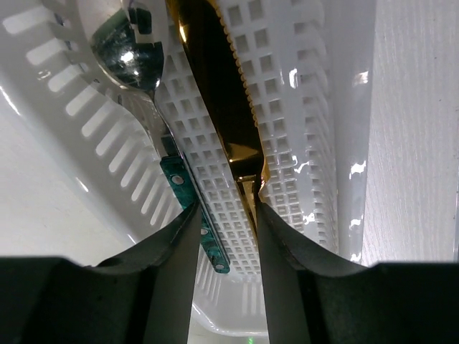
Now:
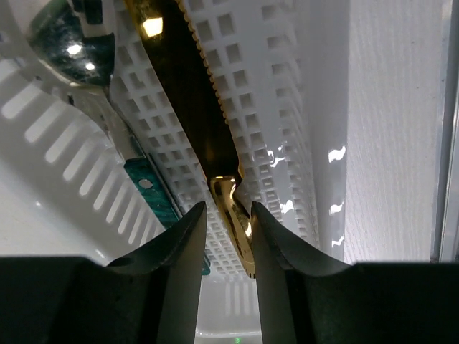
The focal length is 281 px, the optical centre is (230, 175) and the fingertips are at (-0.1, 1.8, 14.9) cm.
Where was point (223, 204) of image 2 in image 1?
[246, 204]
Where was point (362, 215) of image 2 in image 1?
[382, 223]
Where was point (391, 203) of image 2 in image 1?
[412, 212]
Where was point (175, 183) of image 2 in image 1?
[204, 181]
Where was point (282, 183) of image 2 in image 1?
[304, 187]
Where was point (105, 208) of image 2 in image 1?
[141, 202]
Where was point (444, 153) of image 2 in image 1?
out of view
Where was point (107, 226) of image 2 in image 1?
[141, 218]
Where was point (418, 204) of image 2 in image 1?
[439, 215]
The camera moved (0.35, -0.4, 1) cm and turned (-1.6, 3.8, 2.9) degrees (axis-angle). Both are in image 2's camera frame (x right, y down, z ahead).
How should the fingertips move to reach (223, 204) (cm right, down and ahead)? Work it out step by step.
Same point in image 1: (246, 204)
Lens distortion: small
With the camera's turn undone = (246, 204) rotated by (1.6, -3.8, -2.9) degrees = (229, 196)
Shift in y = 196 − 204 = -8 px, too small to triangulate
Depth by eye ≈ 13.3 cm
Right of the camera = (x − centre x) × depth / focal length = (223 − 230) × 13.3 / 281 = -0.3 cm
Down from the camera = (y − centre y) × depth / focal length = (204 − 175) × 13.3 / 281 = 1.4 cm
Offset = (right, down, depth) − fingertips = (-0.3, 1.4, 13.3) − (-0.1, 1.8, 14.9) = (-0.2, -0.4, -1.6) cm
Between the fingers? maybe
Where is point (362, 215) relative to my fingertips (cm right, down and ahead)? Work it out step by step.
Same point in image 1: (382, 223)
Lens distortion: small
With the camera's turn undone = (382, 223) rotated by (1.6, -3.8, -2.9) degrees = (360, 207)
Shift in y = 207 − 215 = -8 px, too small to triangulate
Depth by eye ≈ 16.7 cm
Right of the camera = (x − centre x) × depth / focal length = (362 − 230) × 16.7 / 281 = 7.8 cm
Down from the camera = (y − centre y) × depth / focal length = (215 − 175) × 16.7 / 281 = 2.4 cm
Offset = (right, down, depth) − fingertips = (7.8, 2.4, 16.7) − (-0.1, 1.8, 14.9) = (7.9, 0.6, 1.8) cm
Between the fingers? no
